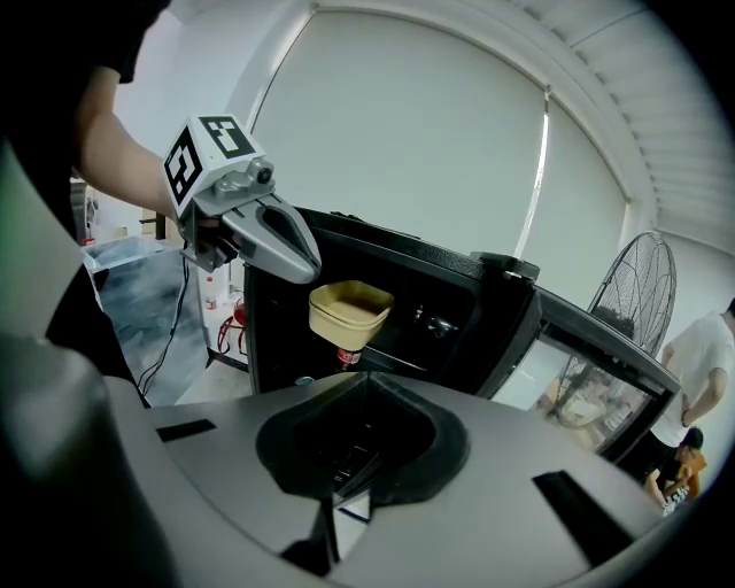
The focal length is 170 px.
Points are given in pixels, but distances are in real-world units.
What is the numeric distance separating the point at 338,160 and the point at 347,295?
0.79m

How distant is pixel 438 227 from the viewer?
0.88 meters

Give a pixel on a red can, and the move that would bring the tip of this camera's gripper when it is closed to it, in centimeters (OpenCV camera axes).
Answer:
[342, 357], offset (-5.7, 10.9, 29.7)

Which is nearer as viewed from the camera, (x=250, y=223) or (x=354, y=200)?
(x=250, y=223)

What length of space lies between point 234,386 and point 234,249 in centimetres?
116.6

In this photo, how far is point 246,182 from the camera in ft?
0.44

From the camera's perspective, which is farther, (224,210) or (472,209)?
(472,209)

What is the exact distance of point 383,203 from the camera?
2.747 feet

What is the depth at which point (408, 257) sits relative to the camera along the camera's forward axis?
0.19 meters

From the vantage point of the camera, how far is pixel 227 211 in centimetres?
12.4

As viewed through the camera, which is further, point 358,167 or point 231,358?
point 231,358

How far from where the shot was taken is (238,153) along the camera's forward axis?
118mm

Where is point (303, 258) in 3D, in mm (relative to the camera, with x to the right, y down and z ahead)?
(-65, -32, 166)

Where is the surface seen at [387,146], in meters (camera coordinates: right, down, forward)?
(0.094, -0.737, 0.732)

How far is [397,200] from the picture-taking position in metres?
0.83

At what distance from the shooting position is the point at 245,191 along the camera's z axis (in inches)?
5.44

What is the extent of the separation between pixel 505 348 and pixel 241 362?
126.9 cm

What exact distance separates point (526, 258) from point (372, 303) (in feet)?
4.15
